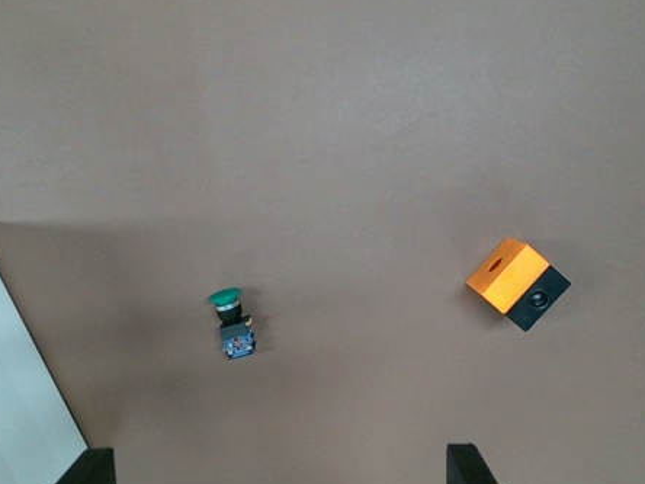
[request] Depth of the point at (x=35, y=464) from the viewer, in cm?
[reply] It's 58.6 cm away.
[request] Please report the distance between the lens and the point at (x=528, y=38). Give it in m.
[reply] About 0.630 m from the camera.
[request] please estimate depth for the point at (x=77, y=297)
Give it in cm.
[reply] It's 67.9 cm away.
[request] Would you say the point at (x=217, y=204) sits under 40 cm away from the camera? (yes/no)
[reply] No
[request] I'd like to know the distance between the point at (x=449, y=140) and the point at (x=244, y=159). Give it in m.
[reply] Around 0.236 m, point to point.
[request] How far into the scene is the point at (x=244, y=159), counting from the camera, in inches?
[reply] Maybe 25.7 in.
